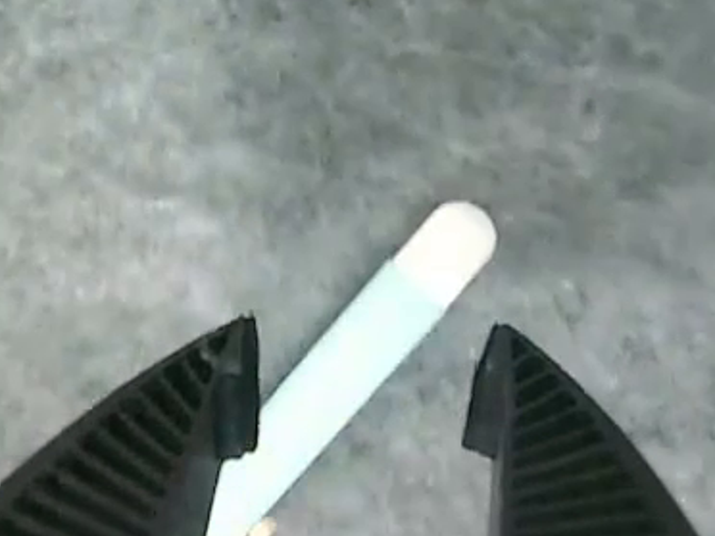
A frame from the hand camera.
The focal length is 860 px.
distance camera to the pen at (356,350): 142 millimeters
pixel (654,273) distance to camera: 140 millimeters
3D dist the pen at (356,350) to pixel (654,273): 49 millimeters
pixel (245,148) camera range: 144 millimeters
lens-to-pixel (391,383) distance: 151 millimeters
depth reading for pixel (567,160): 138 millimeters
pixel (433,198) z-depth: 142 millimeters
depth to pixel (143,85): 144 millimeters
